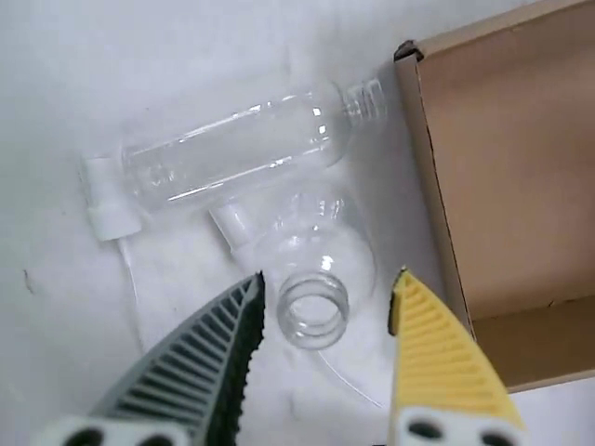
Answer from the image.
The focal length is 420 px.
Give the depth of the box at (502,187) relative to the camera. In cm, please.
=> Approximately 21.3 centimetres
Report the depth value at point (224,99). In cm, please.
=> Approximately 20.8 centimetres
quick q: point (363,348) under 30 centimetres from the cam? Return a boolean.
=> True
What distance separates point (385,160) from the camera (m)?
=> Approximately 0.213 metres
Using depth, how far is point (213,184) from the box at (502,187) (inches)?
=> Approximately 5.8 inches
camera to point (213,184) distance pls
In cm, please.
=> Approximately 21.9 centimetres
